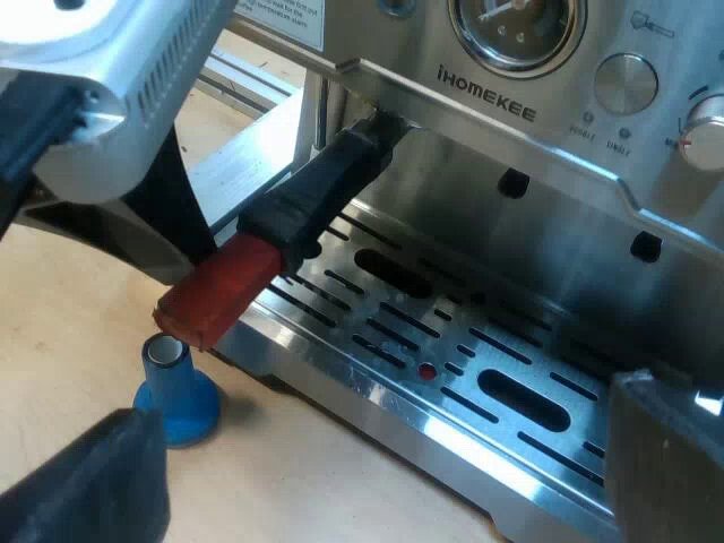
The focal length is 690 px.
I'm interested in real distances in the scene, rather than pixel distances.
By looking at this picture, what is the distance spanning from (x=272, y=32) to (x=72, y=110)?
18.0 centimetres

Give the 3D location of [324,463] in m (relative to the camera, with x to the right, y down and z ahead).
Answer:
(-0.029, 0.108, 0.416)

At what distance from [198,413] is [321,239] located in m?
0.14

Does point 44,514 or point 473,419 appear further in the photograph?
point 473,419

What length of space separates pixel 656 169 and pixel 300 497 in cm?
27.1

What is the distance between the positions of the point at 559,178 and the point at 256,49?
1.655ft

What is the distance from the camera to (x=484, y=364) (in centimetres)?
40.7

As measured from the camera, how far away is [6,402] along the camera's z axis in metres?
0.42

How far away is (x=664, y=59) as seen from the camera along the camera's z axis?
0.681 ft

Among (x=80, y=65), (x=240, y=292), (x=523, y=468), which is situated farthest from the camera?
(x=523, y=468)

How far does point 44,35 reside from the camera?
122 millimetres

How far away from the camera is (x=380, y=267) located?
0.45 m

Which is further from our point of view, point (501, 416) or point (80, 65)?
point (501, 416)

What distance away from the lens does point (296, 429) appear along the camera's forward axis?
428mm

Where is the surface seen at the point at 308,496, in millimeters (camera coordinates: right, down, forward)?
(-37, 123, 402)

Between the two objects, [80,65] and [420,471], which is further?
[420,471]

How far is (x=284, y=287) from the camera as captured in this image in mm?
427

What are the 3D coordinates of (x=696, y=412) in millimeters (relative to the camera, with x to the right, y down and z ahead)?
(41, 16, 88)

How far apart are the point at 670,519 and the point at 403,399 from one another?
0.984 ft

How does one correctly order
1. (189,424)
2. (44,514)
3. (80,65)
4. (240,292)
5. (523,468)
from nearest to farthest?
(44,514), (80,65), (240,292), (523,468), (189,424)

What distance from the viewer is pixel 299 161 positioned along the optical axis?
0.49 m

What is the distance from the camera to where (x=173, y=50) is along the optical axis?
13.9 cm

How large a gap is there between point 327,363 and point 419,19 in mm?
212
